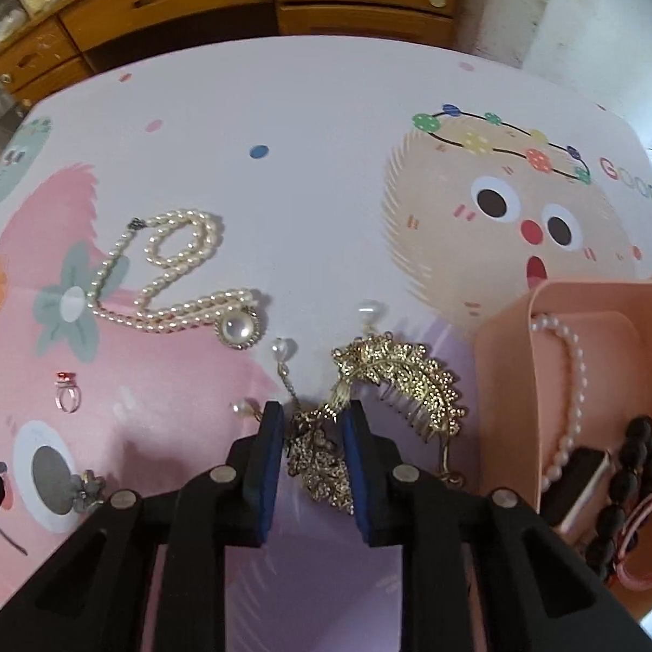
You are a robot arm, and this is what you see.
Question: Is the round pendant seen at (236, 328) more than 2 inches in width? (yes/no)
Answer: no

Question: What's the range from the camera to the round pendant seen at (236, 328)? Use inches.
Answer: The camera is separated from the round pendant seen at (236, 328) by 5.5 inches.

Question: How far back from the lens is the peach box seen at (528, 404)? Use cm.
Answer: In this image, the depth of the peach box seen at (528, 404) is roughly 8.4 centimeters.

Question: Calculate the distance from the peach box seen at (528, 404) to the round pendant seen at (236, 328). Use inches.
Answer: The peach box seen at (528, 404) and the round pendant seen at (236, 328) are 4.6 inches apart.

